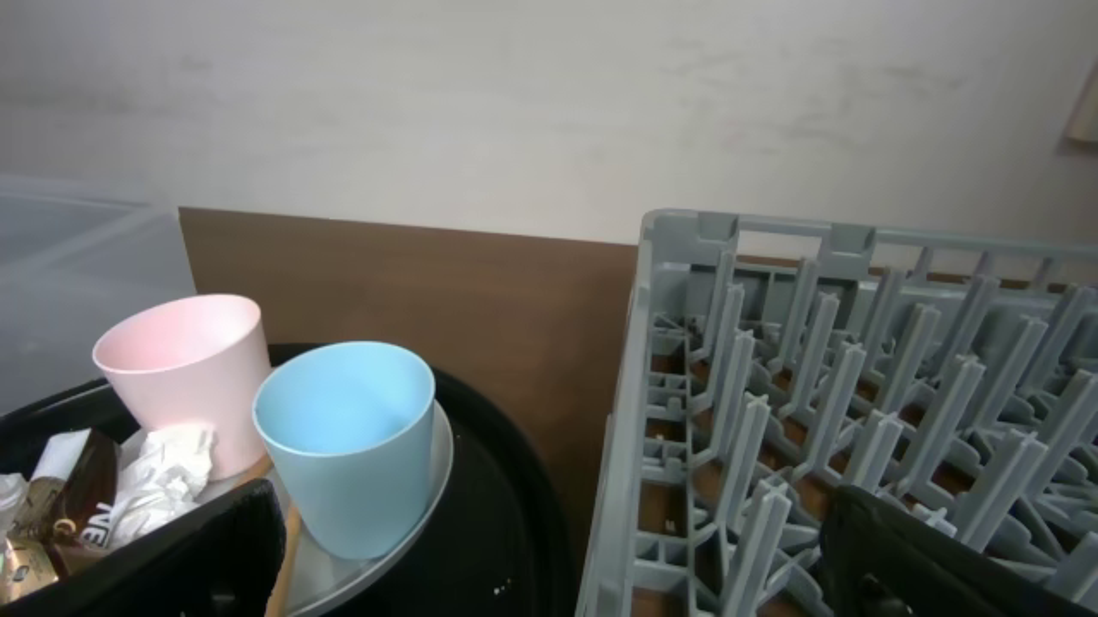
| measured distance the pink cup located at <180, 386> to the small blue cup located at <345, 401> | 0.076 m |
| the small blue cup located at <345, 401> long side | 0.098 m |
| width of the small blue cup located at <345, 401> in scene | 0.063 m |
| depth to the small blue cup located at <345, 401> | 0.278 m |
